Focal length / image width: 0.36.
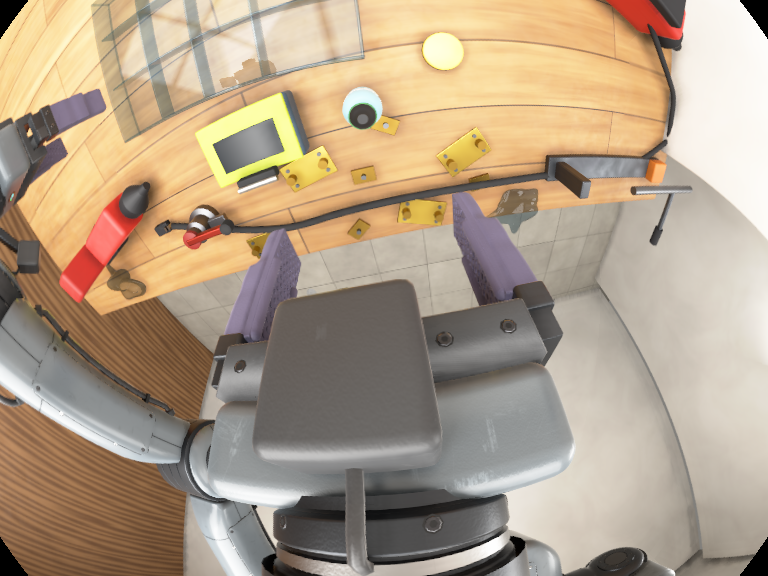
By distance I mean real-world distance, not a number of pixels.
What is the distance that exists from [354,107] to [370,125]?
3.0cm

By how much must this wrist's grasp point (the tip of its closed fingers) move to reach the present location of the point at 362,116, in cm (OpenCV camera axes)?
(-1.6, -15.8, 11.2)

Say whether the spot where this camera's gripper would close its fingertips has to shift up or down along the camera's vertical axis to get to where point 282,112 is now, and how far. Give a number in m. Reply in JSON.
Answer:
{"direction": "up", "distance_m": 0.239}

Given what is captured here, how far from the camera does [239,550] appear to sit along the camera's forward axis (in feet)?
0.60

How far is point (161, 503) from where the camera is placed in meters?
1.06

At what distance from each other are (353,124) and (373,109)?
3.0 cm

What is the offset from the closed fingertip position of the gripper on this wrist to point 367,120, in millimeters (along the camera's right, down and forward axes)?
(-11, -155, 116)

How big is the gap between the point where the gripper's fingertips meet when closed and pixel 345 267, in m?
1.51

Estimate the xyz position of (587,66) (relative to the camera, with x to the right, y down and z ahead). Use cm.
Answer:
(41.0, -44.6, 31.5)

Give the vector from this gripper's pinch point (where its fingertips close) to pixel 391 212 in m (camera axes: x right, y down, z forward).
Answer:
(0.023, -0.125, 0.411)

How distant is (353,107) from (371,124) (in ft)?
0.10

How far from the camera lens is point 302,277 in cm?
167.6

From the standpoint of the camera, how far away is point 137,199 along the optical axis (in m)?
0.40

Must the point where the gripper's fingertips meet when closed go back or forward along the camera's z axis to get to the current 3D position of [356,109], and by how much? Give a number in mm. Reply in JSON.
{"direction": "forward", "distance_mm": 117}

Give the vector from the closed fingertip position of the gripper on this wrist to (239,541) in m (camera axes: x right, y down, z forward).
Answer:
(-0.161, 0.329, 0.037)

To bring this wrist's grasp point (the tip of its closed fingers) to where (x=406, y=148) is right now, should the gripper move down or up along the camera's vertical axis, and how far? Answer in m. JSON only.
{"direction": "up", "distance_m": 0.226}

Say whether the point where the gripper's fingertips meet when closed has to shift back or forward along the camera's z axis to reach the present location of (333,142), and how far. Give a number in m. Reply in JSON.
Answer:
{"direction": "forward", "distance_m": 0.293}

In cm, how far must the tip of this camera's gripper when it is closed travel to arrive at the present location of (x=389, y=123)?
37.0

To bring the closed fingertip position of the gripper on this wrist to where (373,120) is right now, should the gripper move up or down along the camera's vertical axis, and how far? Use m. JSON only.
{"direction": "up", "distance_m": 0.164}

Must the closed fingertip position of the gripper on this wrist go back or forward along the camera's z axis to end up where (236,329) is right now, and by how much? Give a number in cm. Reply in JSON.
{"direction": "back", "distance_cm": 5.6}
